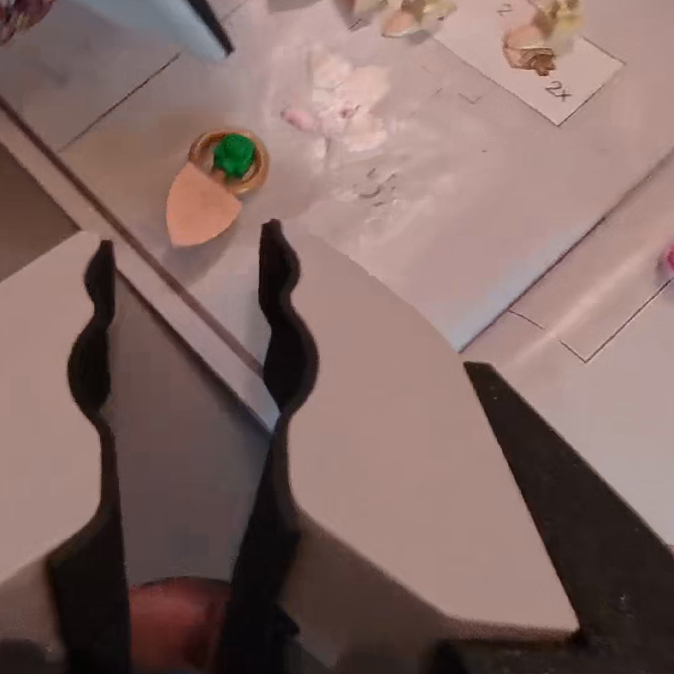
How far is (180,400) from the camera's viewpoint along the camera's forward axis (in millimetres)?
148

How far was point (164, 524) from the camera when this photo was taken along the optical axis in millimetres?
141

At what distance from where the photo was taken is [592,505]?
8.2cm

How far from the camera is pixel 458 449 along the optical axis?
0.085m

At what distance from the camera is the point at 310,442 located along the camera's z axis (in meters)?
0.082

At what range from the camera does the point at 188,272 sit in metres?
0.155

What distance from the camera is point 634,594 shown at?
0.242 ft

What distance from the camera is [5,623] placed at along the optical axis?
61mm
